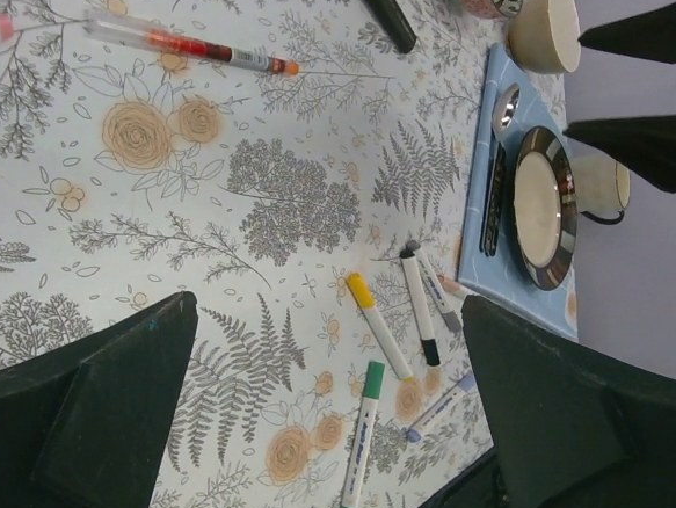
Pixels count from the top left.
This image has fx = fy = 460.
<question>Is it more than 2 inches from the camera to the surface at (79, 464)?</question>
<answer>Yes.</answer>
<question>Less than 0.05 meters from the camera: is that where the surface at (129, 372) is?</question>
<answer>No.</answer>
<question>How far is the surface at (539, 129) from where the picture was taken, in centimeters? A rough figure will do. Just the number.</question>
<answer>60</answer>
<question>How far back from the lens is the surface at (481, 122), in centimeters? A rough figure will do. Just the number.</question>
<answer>54</answer>
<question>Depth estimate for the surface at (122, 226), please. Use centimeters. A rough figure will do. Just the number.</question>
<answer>25</answer>
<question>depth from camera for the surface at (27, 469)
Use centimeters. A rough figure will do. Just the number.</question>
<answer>7</answer>
